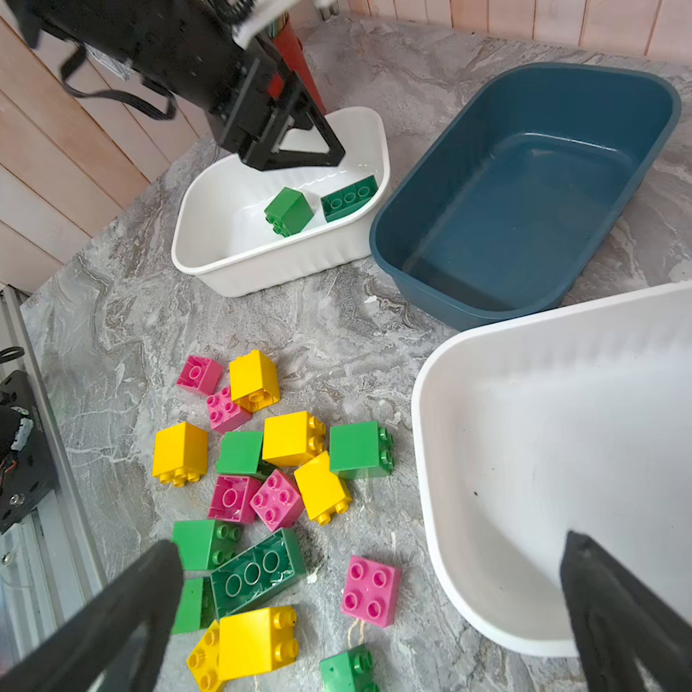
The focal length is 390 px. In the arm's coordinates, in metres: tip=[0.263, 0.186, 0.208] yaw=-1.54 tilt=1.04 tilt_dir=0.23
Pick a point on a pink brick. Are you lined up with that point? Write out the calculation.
Pink brick: pixel (371, 594)
Spot straight below the gripper: (442, 574)
Gap right in the image ≈ -0.054 m
Gap up in the image ≈ -0.008 m
Image right, in the arm's axes = (cos(yaw), sin(yaw)) = (cos(-1.54), sin(-1.54)) = (0.031, -1.000)
Image up, in the arm's axes = (-sin(yaw), cos(yaw)) = (1.000, 0.031)
Move = gap right · image right + gap up · image up = -0.054 · (0.031, -1.000) + (-0.008) · (1.000, 0.031) = (-0.010, 0.054) m
New position = tip + move = (0.263, 0.186) + (-0.010, 0.054) = (0.253, 0.240) m
Distance to move = √((-0.010)² + 0.054²) = 0.055 m
Lined up (within 0.02 m)? 0.055 ≥ 0.02, so no
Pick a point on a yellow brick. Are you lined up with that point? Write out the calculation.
Yellow brick: pixel (182, 440)
Spot straight below the gripper: (442, 574)
Gap right in the image ≈ -0.222 m
Gap up in the image ≈ 0.100 m
Image right, in the arm's axes = (cos(yaw), sin(yaw)) = (cos(-1.54), sin(-1.54)) = (0.031, -1.000)
Image up, in the arm's axes = (-sin(yaw), cos(yaw)) = (1.000, 0.031)
Move = gap right · image right + gap up · image up = -0.222 · (0.031, -1.000) + 0.100 · (1.000, 0.031) = (0.093, 0.225) m
New position = tip + move = (0.263, 0.186) + (0.093, 0.225) = (0.356, 0.411) m
Distance to move = √(0.093² + 0.225²) = 0.243 m
Lined up (within 0.02 m)? 0.243 ≥ 0.02, so no
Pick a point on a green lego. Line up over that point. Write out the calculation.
Green lego: pixel (363, 440)
Spot straight below the gripper: (442, 574)
Gap right in the image ≈ -0.055 m
Gap up in the image ≈ 0.082 m
Image right, in the arm's axes = (cos(yaw), sin(yaw)) = (cos(-1.54), sin(-1.54)) = (0.031, -1.000)
Image up, in the arm's axes = (-sin(yaw), cos(yaw)) = (1.000, 0.031)
Move = gap right · image right + gap up · image up = -0.055 · (0.031, -1.000) + 0.082 · (1.000, 0.031) = (0.080, 0.058) m
New position = tip + move = (0.263, 0.186) + (0.080, 0.058) = (0.343, 0.244) m
Distance to move = √(0.080² + 0.058²) = 0.099 m
Already lined up (within 0.02 m)? 0.099 ≥ 0.02, so no
